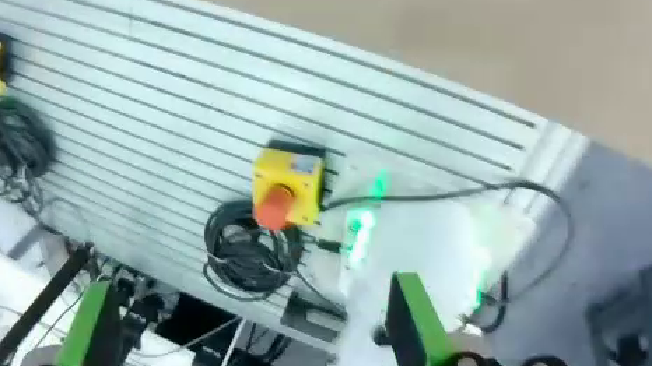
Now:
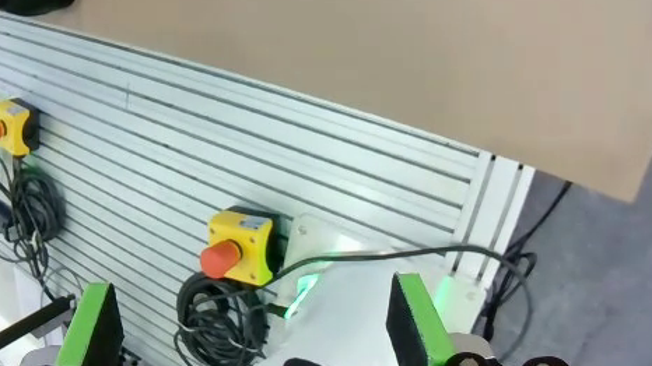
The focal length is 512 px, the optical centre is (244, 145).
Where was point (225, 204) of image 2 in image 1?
[260, 138]
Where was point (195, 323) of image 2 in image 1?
[227, 254]
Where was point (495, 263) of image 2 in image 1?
[545, 198]
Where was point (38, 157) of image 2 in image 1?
[16, 88]
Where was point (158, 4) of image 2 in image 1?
out of view
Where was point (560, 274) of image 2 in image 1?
hidden
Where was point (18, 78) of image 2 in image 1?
out of view
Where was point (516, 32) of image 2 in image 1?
[651, 39]
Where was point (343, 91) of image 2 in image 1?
[464, 71]
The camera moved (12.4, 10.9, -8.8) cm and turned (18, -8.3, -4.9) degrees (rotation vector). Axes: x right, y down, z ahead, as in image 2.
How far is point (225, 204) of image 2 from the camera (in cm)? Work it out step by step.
In image 1: (260, 138)
Lens distortion: small
Without the rotation = (260, 138) rotated by (-18, 8.3, 4.9) degrees = (332, 310)
Parallax in x = 332 - 225 = 107 px
Pixels from centre = 332 - 244 = 88 px
Depth = (focal length * move right - pixels from centre * move ahead) / parallax = (512 * 12.4 - 88 * (-8.8)) / 107 = (6348.8 - (-774.4)) / 107 = 7123.2 / 107 = 66.6 cm
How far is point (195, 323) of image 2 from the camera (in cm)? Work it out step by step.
In image 1: (227, 254)
Lens distortion: too large to triangulate
Estimated depth ≈ 72.5 cm
